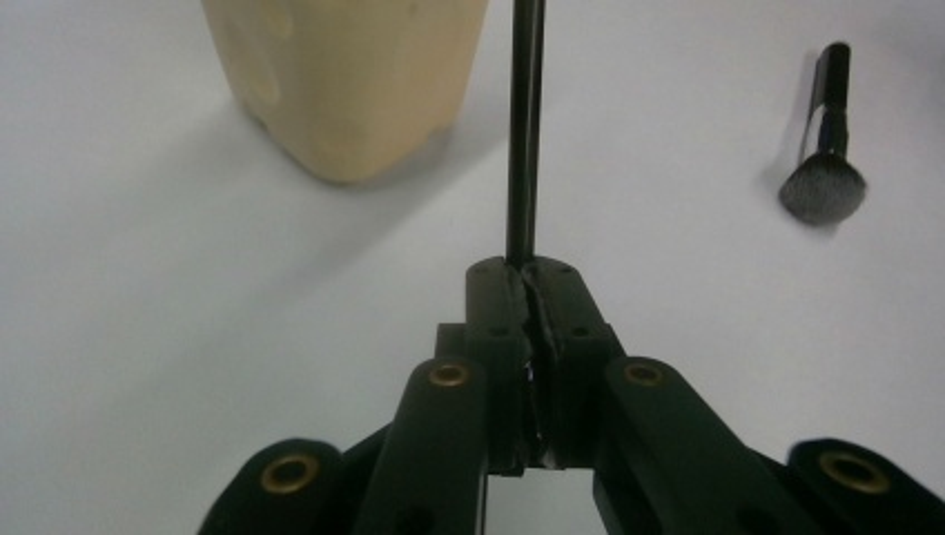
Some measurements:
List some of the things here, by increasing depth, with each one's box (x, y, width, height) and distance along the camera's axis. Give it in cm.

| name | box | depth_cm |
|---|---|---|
| beige container | [203, 0, 285, 183] | 15.6 |
| black makeup brush | [780, 42, 87, 183] | 23.7 |

